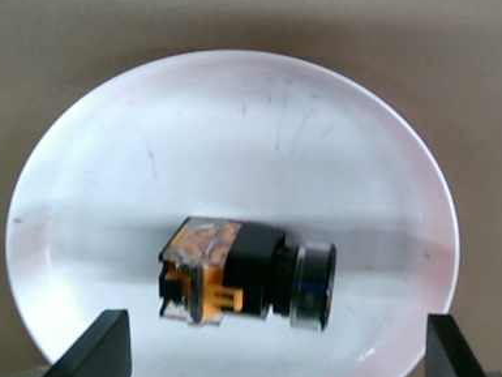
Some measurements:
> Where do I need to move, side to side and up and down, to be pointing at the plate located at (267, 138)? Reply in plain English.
It needs 0.9 cm left and 5.5 cm up.
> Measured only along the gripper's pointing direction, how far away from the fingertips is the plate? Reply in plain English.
5.3 cm from the fingertips.
